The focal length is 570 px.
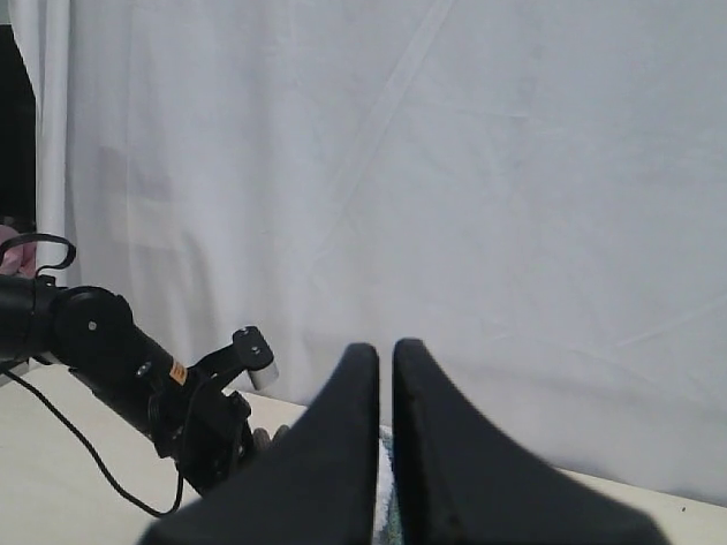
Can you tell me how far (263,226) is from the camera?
0.80 m

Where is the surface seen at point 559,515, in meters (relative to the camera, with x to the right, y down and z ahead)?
(0.019, 0.024, 0.057)

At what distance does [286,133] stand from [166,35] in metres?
0.20

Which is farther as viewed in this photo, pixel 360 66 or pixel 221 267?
pixel 221 267

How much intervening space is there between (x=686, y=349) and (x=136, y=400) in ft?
1.92

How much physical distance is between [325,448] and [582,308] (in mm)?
669

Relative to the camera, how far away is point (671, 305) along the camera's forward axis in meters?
0.66

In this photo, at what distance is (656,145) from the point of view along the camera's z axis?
61.5 cm

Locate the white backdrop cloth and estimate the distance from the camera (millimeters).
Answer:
(456, 169), 693 millimeters

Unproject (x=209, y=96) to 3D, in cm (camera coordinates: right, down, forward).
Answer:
(-20.7, -23.7, 75.7)

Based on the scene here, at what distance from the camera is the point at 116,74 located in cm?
78.1

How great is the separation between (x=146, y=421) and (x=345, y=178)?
1.295ft

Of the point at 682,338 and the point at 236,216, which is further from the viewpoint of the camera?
the point at 236,216

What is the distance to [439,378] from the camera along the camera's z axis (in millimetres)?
98

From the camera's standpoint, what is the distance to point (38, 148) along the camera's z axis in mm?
825

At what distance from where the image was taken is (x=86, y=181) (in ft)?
2.80

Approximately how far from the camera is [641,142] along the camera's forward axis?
0.62 m

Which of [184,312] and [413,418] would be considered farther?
[184,312]
